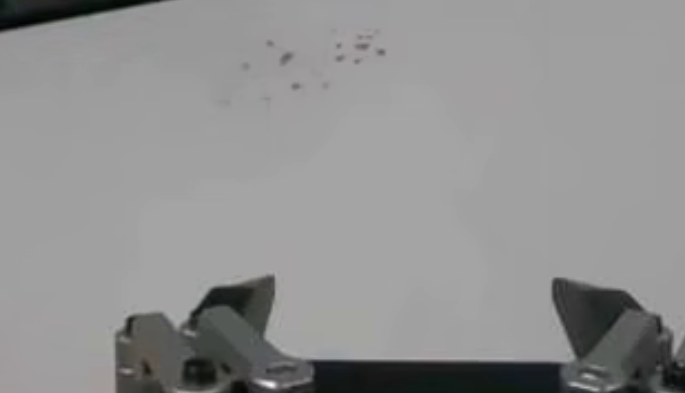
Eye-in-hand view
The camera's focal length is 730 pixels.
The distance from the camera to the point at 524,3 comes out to 0.502 metres.
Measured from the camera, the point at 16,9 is 1.672 metres away.
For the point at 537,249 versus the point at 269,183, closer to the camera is the point at 537,249.
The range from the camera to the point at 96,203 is 0.424 metres.
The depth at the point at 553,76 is 0.426 metres.
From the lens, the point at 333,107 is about 0.449 metres away.
